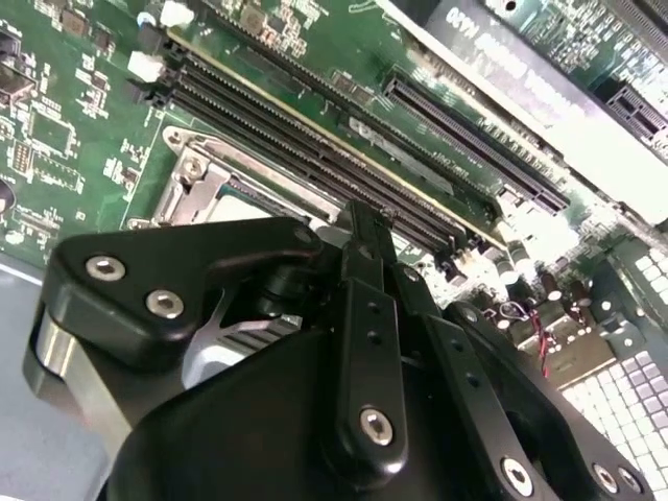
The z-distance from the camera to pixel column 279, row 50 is 15cm.
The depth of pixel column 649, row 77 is 14cm.
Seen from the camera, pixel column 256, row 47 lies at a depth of 14cm.
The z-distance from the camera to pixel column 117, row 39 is 15cm.
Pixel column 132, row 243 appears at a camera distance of 8cm.
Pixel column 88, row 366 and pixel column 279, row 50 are 12cm apart.
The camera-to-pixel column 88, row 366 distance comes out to 7cm.
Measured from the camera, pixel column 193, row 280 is 8cm away.
